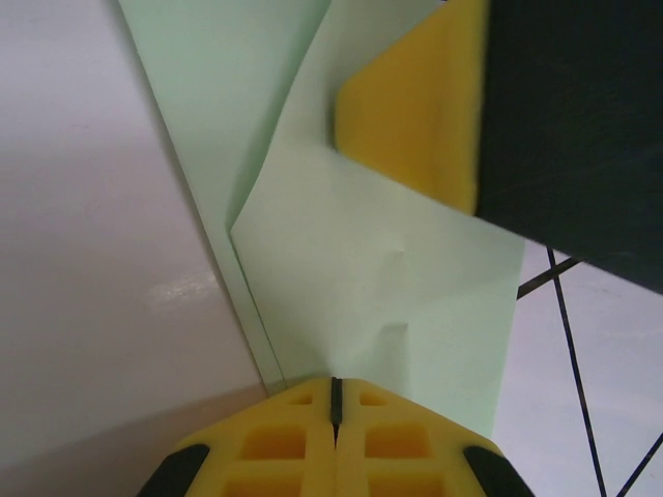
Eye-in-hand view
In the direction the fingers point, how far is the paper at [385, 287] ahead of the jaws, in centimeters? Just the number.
2.5
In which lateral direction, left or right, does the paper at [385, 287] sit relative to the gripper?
right
